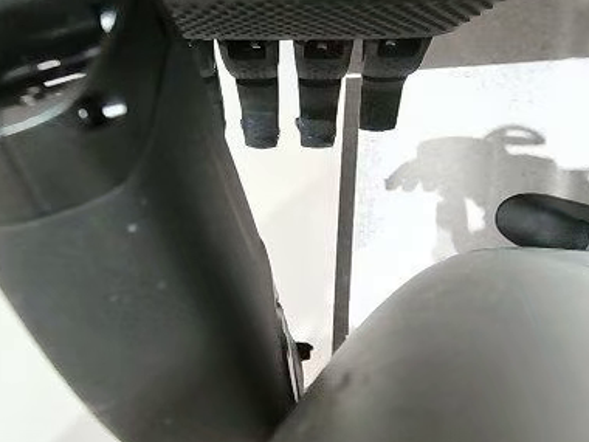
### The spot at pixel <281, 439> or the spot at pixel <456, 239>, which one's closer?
The spot at pixel <281, 439>

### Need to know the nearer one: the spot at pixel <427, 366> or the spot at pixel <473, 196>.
The spot at pixel <427, 366>

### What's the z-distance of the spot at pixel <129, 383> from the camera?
Around 69 mm

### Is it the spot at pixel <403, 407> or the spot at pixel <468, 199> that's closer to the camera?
The spot at pixel <403, 407>

